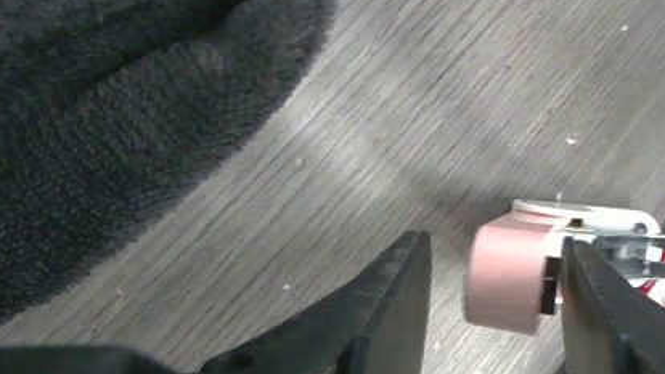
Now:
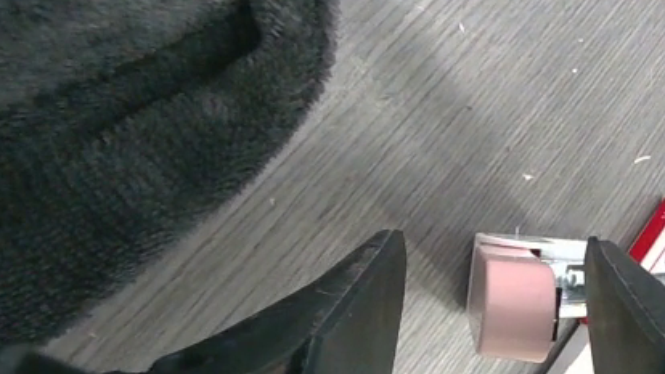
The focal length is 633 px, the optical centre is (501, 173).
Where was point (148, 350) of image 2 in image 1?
[175, 308]
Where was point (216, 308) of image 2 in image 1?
[242, 270]
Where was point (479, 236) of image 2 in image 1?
[516, 203]
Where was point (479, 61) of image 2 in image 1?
[520, 17]
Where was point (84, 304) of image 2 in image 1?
[81, 262]
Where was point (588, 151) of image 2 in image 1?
[638, 115]
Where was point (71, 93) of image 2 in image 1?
[60, 42]
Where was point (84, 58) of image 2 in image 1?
[65, 3]
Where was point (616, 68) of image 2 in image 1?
out of view
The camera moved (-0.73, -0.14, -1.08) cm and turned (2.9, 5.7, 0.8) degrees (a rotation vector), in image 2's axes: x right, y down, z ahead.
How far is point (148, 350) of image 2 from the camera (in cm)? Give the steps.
Same point in image 1: (175, 308)
Lens distortion: small
With the camera's turn undone = (175, 308) rotated by (-2.9, -5.7, -0.8) degrees = (88, 356)
Disparity in x = 88 - 148 = -60 px
Pixels from centre = 88 - 501 = -413 px
Depth = (focal length * move right - pixels from centre * move ahead) / disparity = (633 * (-0.73) - (-413) * (-1.08)) / (-60) = (-462.09 - 446.04) / (-60) = -908.13 / (-60) = 15.1 cm
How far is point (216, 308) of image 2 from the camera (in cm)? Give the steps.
Same point in image 1: (242, 270)
Lens distortion: small
With the camera's turn undone = (242, 270) rotated by (-2.9, -5.7, -0.8) degrees = (164, 313)
Disparity in x = 164 - 216 = -52 px
Pixels from centre = 164 - 501 = -337 px
Depth = (focal length * move right - pixels from centre * move ahead) / disparity = (633 * (-0.73) - (-337) * (-1.08)) / (-52) = (-462.09 - 363.96) / (-52) = -826.05 / (-52) = 15.9 cm
